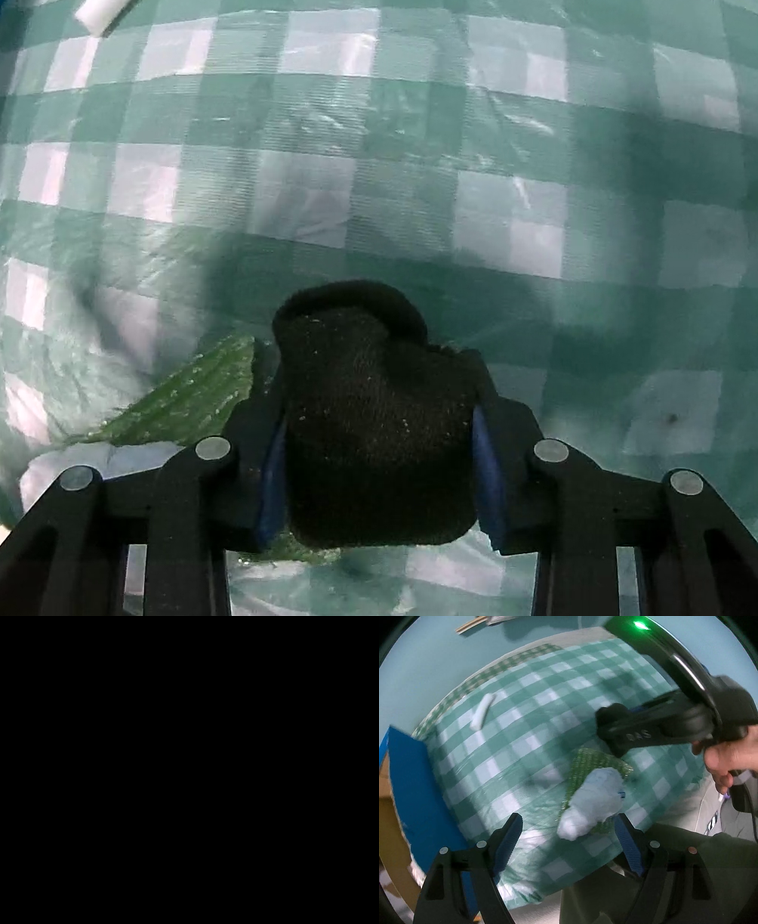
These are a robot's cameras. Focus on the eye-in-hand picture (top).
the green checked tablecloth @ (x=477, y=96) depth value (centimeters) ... 13.9
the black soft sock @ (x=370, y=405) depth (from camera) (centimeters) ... 9.2
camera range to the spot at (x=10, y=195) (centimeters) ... 17.7
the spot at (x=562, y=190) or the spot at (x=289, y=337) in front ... spot at (x=289, y=337)
